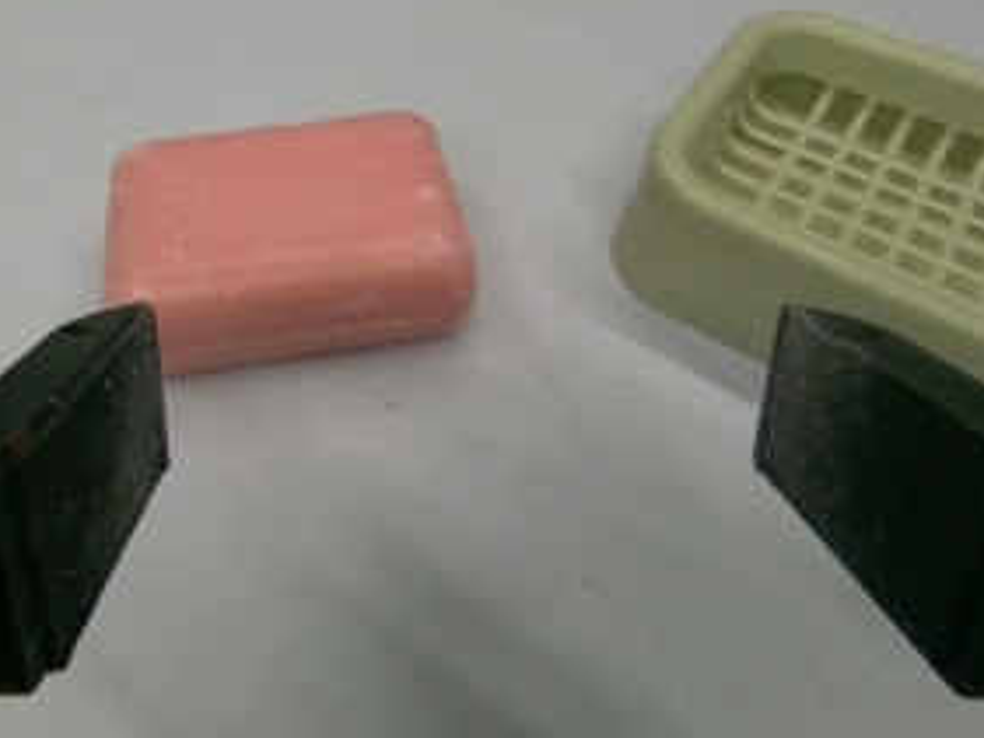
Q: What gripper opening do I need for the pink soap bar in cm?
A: The true width of the pink soap bar is 5.3 centimeters.
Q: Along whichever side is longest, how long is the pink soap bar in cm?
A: A ruler laid along the pink soap bar would read about 7.4 centimeters.
